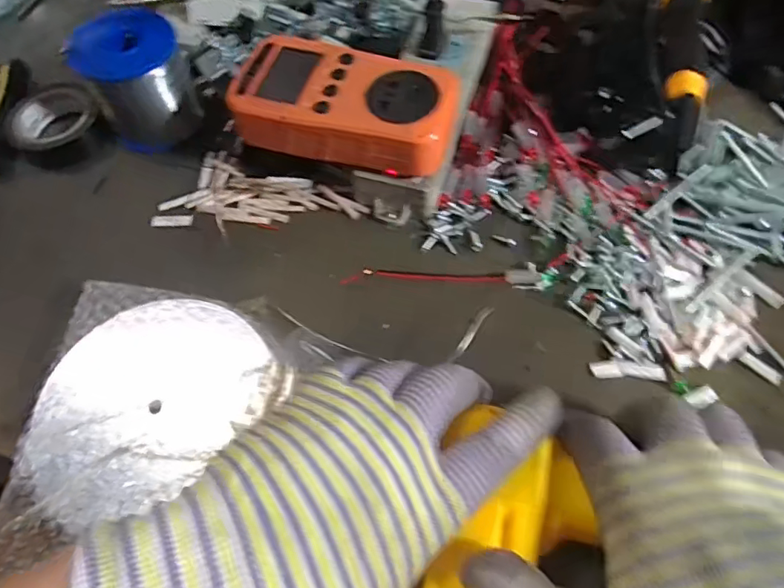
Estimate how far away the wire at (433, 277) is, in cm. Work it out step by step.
Edges: (348, 277), (505, 275)
True size ≈ 9.6 cm
Size in the image = √((505 − 348)² + (277 − 275)²) = 157 px
Focal length ≈ 520 px
Depth = focal length × true size ÷ size in the image = 520 × 9.6 ÷ 157 = 31.8 cm
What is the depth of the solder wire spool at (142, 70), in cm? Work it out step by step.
Edges: (103, 13), (170, 148)
True size ≈ 10.0 cm
Size in the image = √((170 − 103)² + (148 − 13)²) = 151 px
Depth = focal length × true size ÷ size in the image = 520 × 10.0 ÷ 151 = 34.4 cm
